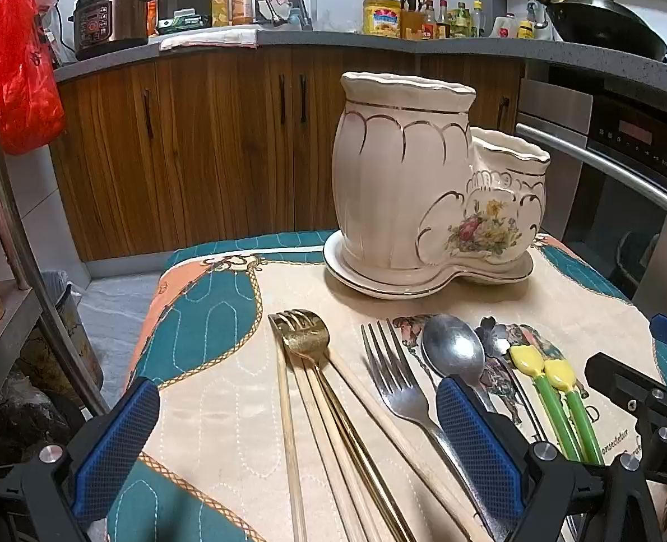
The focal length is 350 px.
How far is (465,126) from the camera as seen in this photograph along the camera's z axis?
0.606ft

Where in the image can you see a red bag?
[22, 53]

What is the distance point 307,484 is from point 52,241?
112.9 cm

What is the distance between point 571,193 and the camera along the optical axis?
0.516 metres

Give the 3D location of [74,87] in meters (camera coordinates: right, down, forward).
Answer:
(-0.749, -0.571, 0.707)

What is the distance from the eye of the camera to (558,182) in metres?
0.542

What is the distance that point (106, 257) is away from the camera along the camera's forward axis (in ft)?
3.425

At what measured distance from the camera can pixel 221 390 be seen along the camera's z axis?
17.4cm

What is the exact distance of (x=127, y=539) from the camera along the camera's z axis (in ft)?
0.302

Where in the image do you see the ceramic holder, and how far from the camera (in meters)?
[411, 188], 0.189 meters

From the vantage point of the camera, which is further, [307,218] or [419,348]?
[307,218]

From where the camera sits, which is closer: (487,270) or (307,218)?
(487,270)

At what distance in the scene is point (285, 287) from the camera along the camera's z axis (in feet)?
0.838

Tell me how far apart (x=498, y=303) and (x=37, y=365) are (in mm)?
768

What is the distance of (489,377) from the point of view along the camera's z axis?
19.2cm

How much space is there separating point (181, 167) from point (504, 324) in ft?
3.288

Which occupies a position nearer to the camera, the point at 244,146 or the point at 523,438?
the point at 523,438

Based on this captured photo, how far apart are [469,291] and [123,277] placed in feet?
4.023

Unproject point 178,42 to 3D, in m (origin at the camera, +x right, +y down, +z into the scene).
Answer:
(-0.402, -0.639, 0.727)
